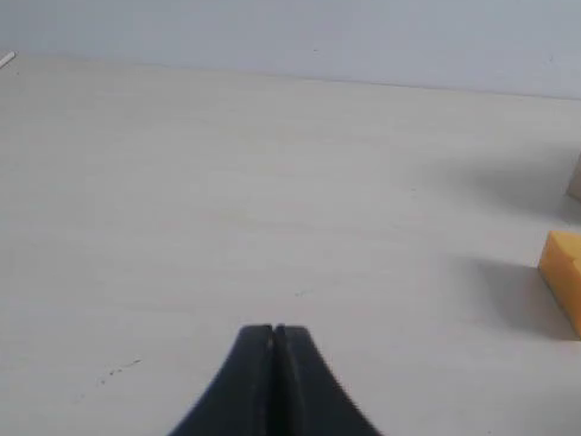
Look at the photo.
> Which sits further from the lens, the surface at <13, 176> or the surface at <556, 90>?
The surface at <556, 90>.
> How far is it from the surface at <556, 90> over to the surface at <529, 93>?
~2.9 centimeters.
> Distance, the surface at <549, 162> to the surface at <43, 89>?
~49.9 centimeters.
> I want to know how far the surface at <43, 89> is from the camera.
~60.3 centimeters.
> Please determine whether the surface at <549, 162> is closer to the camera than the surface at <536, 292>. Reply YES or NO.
NO.
